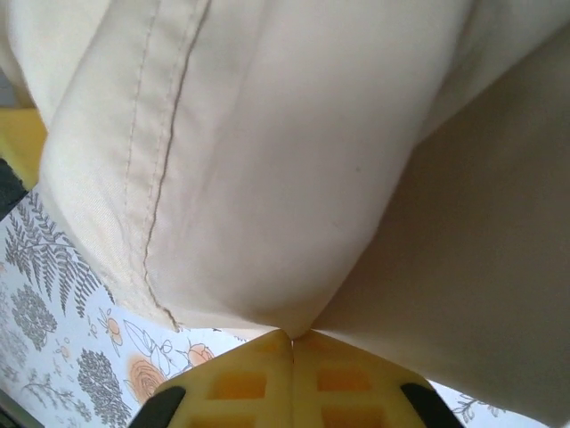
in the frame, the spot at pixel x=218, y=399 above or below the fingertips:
below
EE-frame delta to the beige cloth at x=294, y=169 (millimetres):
0 right, 49 up, 0 back
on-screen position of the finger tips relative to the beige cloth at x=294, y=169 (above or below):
below
